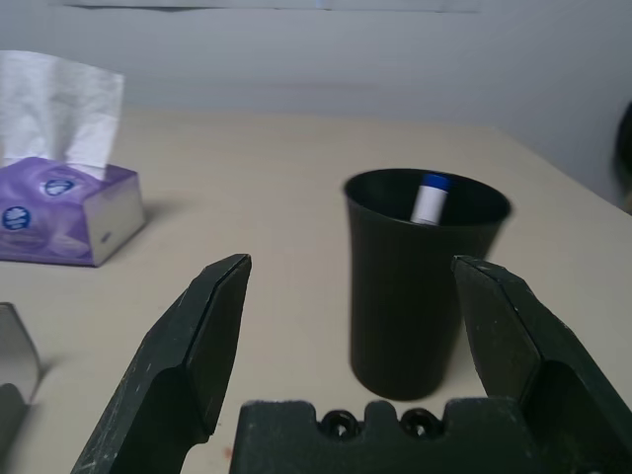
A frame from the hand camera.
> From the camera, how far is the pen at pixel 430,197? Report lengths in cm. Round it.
22 centimeters
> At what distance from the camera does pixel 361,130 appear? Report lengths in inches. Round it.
36 inches
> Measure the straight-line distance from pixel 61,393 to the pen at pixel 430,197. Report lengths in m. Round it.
0.24 meters
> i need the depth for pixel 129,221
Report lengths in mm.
395 millimeters
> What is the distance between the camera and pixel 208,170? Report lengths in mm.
604 millimeters
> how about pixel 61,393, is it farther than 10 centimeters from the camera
yes
